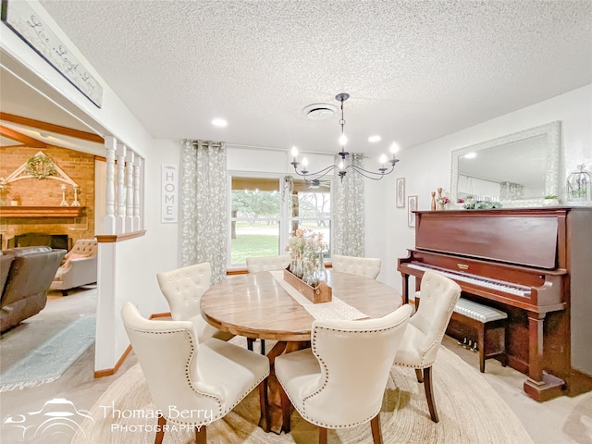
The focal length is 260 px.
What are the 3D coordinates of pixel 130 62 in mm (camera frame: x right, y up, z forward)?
(-1148, 1110, 1802)

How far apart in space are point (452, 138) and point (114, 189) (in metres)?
3.89

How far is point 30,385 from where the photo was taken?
6.78ft

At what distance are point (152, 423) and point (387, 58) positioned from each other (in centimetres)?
289

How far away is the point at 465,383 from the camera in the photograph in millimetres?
2115

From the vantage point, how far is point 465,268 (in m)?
2.60

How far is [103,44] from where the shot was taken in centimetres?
163

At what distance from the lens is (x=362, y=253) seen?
4367 millimetres

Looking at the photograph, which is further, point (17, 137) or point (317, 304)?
point (17, 137)

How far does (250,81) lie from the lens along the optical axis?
6.77 ft

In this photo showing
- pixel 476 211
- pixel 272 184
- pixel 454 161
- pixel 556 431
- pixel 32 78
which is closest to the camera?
pixel 32 78

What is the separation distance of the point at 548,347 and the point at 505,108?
218 centimetres

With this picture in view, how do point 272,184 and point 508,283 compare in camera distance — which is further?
point 272,184

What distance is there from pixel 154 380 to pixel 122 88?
222 cm

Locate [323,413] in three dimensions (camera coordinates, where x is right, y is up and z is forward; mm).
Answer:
(132, -927, 1252)

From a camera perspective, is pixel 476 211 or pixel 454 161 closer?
pixel 476 211

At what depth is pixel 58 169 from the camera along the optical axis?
17.7 ft

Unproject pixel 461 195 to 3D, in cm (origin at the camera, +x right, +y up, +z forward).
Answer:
(204, 33, 320)

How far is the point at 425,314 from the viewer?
77.2 inches

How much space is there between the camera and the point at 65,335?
9.68 feet

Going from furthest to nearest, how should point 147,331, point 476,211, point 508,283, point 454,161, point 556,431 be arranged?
point 454,161 → point 476,211 → point 508,283 → point 556,431 → point 147,331

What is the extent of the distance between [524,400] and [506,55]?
245 centimetres

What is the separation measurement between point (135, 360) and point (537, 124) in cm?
444
